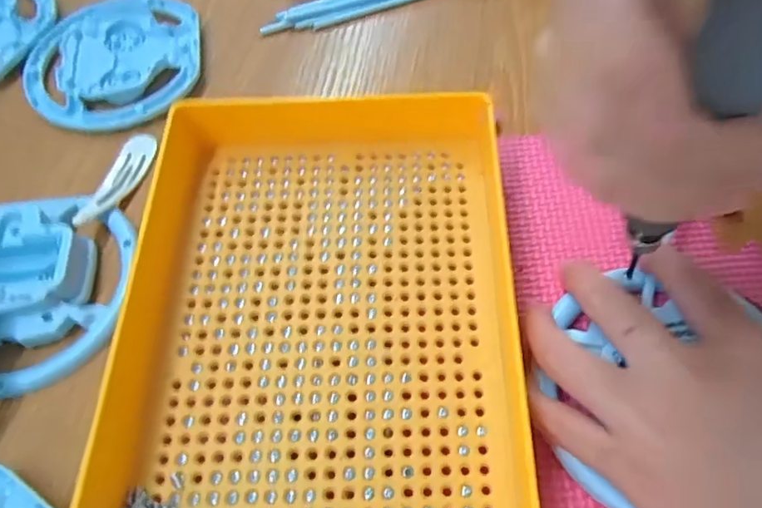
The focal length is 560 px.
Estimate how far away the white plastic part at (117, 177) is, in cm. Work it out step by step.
Endpoints: (148, 133), (83, 226)
Actual size ≈ 5.8 cm
Size in pixels = √((148 − 83)² + (226 − 133)²) = 113 px
Distance = focal length × actual size / size in pixels = 560 × 5.8 / 113 = 28.7 cm
